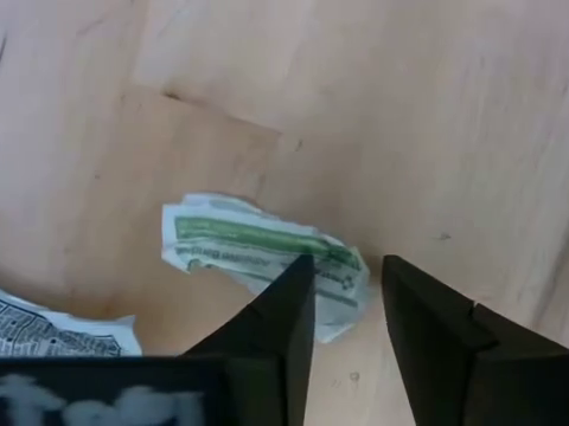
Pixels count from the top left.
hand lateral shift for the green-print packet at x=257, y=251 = Left 2.8 centimetres
